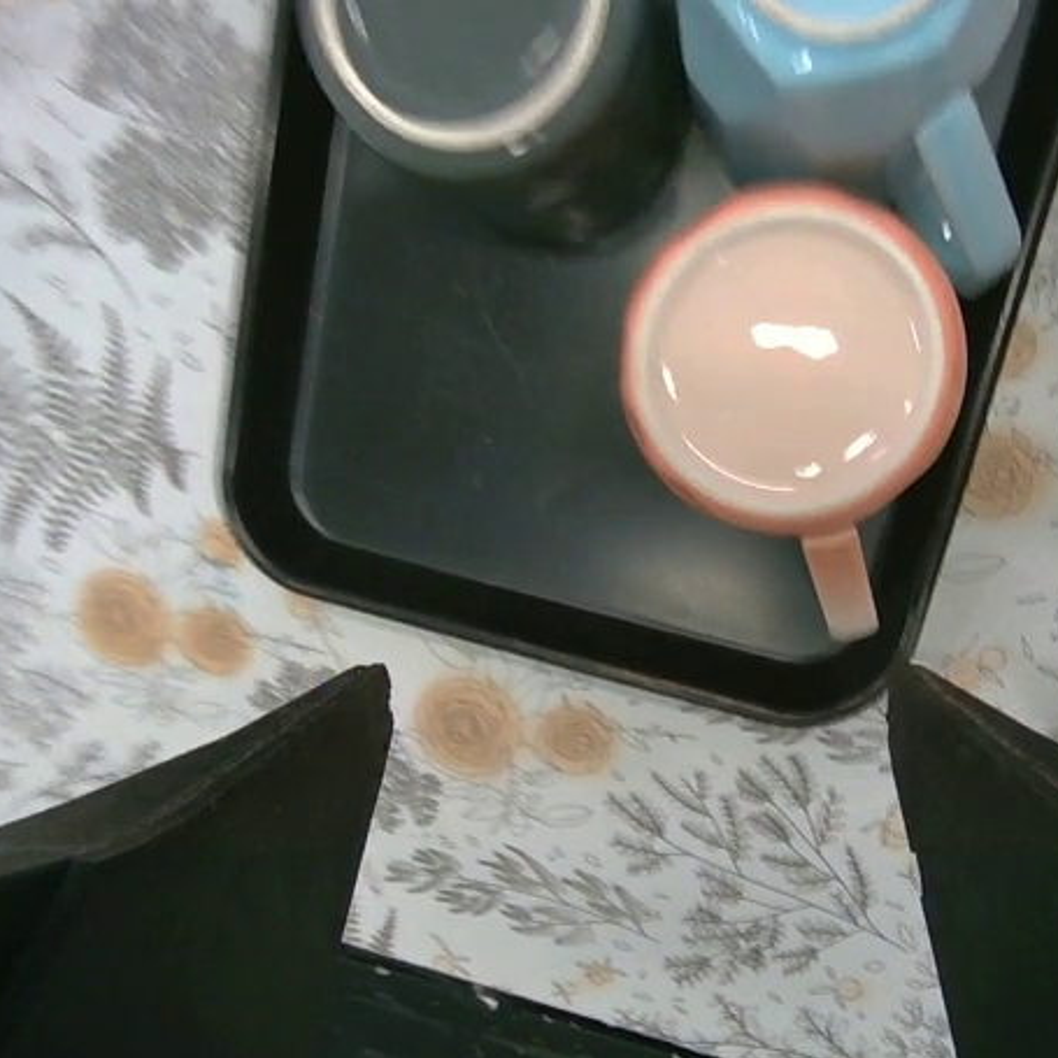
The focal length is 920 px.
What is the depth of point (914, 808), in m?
0.134
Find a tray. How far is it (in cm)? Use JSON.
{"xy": [435, 470], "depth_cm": 32.3}
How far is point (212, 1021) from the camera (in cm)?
8.9
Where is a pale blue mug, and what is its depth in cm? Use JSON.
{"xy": [838, 91], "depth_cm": 18.4}
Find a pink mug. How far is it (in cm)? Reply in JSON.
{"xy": [796, 326], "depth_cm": 20.9}
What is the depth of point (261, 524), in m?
0.321
